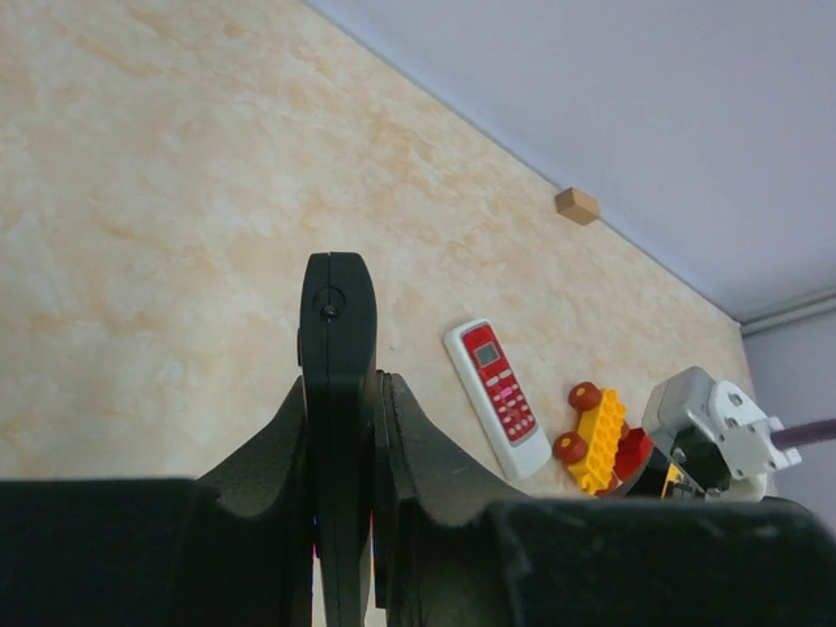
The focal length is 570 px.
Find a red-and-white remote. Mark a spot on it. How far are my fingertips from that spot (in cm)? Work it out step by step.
Where the fingertips would meet: at (354, 387), depth ≈ 14.9 cm
Red-and-white remote: at (497, 392), depth ≈ 46.2 cm
Forward = object depth - fingertip depth = 46.2 - 14.9 = 31.3 cm
Right of the fingertips ≈ 11.7 cm
Down from the fingertips ≈ 4.5 cm
Straight-line distance = √(forward² + right² + down²) = √(31.3² + 11.7² + 4.5²) = 33.7 cm
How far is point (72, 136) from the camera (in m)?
0.347
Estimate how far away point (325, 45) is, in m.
0.525
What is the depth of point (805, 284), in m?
0.818
